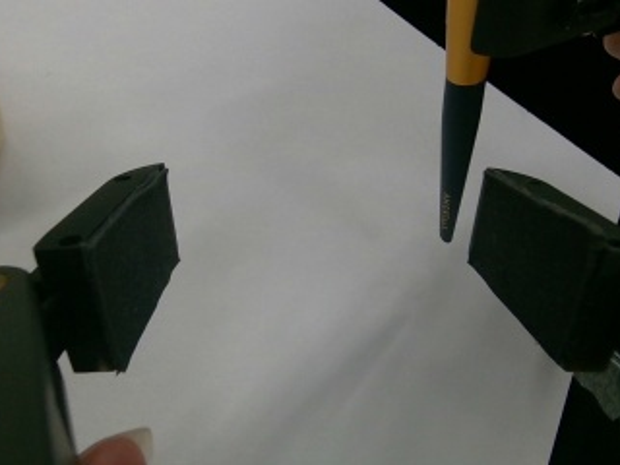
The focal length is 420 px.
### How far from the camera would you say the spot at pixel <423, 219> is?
Estimated at 0.303 meters.

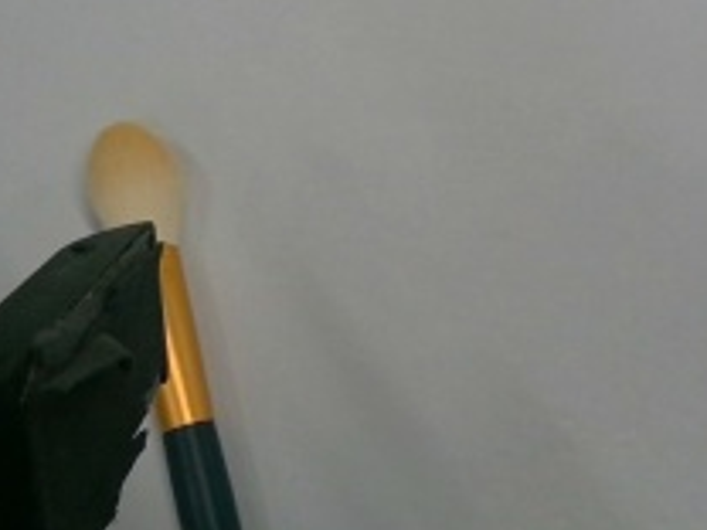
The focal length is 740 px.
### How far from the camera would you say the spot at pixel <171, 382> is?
Estimated at 0.173 meters.

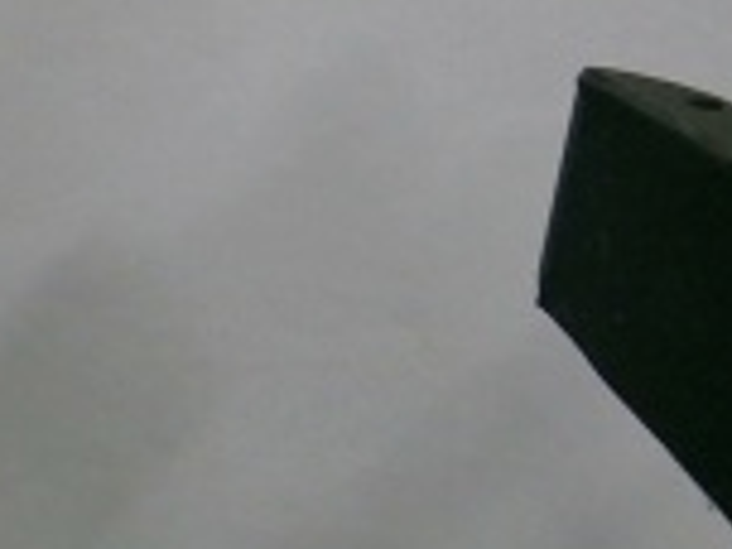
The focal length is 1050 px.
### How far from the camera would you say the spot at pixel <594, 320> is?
Estimated at 0.110 meters.

